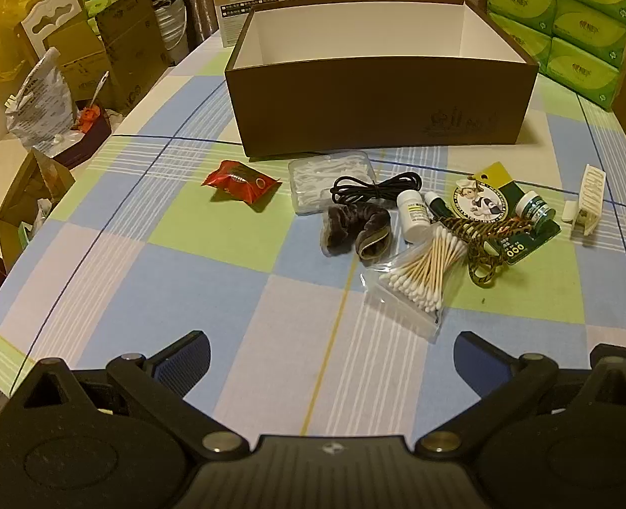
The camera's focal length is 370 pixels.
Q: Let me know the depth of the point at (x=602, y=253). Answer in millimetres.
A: about 302 millimetres
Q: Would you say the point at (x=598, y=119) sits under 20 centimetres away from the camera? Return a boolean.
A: false
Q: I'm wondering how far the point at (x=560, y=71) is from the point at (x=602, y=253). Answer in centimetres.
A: about 36.8 centimetres
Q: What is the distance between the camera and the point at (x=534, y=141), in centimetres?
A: about 40.8 centimetres
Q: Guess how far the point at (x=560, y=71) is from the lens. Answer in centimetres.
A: about 47.0 centimetres
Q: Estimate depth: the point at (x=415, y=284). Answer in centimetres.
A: about 28.7 centimetres
